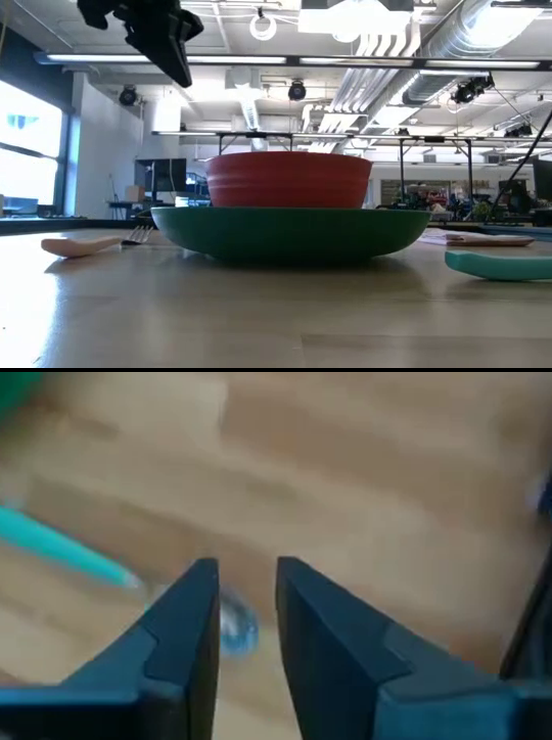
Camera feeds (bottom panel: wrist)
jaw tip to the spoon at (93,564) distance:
225 millimeters
